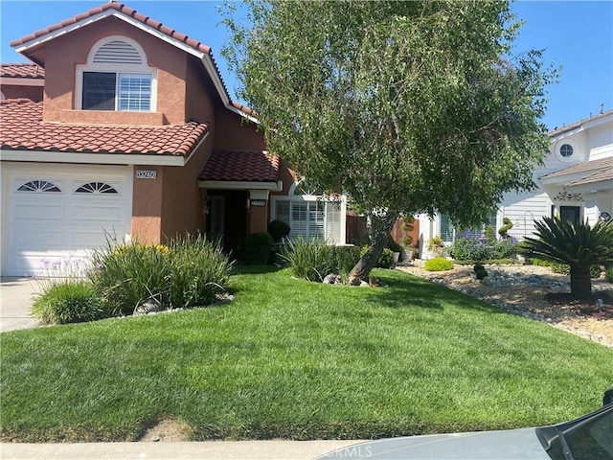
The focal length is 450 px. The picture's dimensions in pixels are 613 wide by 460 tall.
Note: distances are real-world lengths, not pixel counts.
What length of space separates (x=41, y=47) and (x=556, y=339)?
14037 mm

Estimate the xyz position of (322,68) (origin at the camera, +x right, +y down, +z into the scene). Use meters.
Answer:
(0.28, -2.84, 7.89)

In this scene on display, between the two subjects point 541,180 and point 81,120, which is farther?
point 541,180

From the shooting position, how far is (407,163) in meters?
7.23

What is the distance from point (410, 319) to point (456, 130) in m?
3.30

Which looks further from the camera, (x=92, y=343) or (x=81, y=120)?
(x=81, y=120)

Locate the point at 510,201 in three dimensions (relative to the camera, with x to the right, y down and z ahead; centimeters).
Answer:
(858, -119, 1883)

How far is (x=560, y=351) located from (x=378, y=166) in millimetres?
3769

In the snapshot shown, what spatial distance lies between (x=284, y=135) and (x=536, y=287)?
8200 mm

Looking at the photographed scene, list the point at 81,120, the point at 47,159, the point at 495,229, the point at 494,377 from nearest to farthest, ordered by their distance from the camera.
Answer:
the point at 494,377 → the point at 47,159 → the point at 81,120 → the point at 495,229

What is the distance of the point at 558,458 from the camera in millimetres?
2172

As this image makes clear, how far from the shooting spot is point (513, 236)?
18.6 m

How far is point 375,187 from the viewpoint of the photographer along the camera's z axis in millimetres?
8164

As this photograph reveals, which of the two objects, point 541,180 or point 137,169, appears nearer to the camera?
point 137,169

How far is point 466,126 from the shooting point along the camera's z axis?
25.8 feet

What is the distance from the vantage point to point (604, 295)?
10383 mm

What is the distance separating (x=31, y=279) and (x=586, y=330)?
11814mm

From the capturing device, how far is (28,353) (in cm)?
517

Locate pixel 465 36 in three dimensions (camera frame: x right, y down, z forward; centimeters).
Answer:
(251, -305, 709)

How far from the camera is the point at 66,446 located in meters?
3.71

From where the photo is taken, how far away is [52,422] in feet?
12.9

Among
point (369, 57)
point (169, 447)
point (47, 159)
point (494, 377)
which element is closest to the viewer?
point (169, 447)

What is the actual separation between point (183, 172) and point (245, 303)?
19.5 feet
